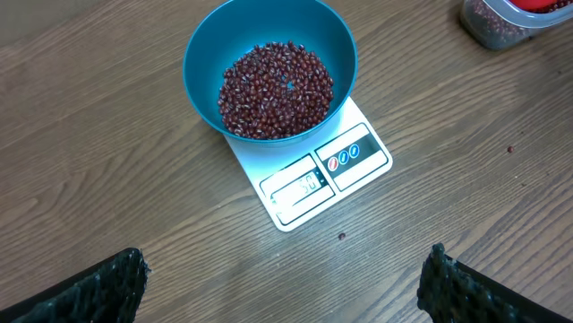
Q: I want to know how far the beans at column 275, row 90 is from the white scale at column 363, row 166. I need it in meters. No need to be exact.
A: 0.13 m
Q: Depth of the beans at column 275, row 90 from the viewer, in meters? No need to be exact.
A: 0.32 m
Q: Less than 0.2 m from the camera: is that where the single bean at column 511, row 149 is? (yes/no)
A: no
